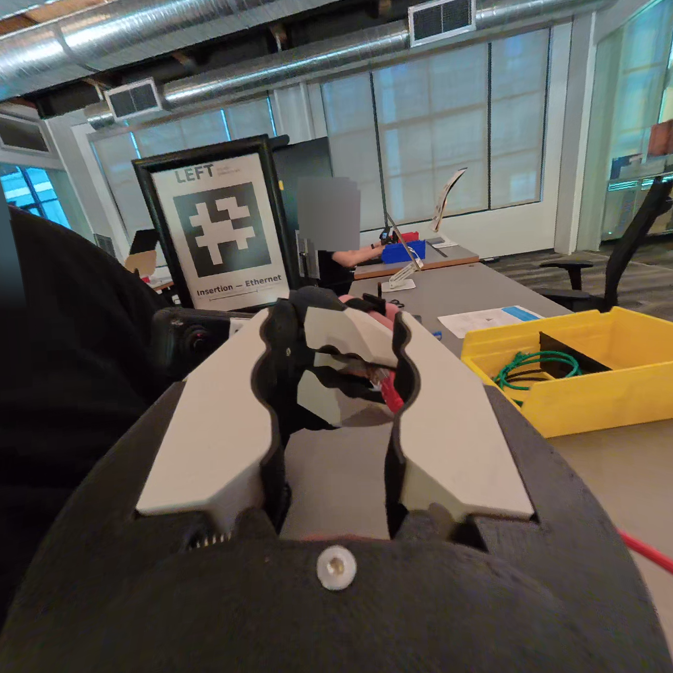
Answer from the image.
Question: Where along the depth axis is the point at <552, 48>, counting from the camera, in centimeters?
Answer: 417.0 cm.

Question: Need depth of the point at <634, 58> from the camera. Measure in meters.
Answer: 3.953 m.

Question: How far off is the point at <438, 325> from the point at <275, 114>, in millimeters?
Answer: 4779 mm.

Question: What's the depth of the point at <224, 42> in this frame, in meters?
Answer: 4.096 m.

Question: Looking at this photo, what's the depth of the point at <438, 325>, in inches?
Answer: 42.2 in.

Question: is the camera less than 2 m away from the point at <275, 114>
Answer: No.

